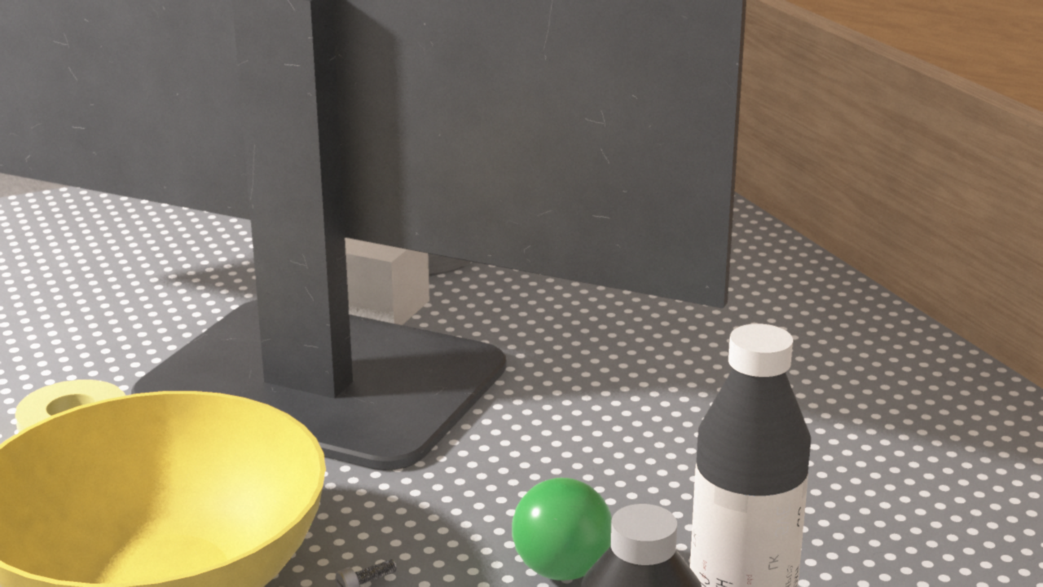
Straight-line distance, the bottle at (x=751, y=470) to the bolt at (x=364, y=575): 23.7 centimetres.
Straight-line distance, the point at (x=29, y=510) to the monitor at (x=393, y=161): 30.1 centimetres.
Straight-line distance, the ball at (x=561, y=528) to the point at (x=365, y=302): 35.6 centimetres.
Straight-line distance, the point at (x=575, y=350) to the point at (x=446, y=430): 14.9 centimetres.
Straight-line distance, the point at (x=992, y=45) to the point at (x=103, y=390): 313.3 centimetres.
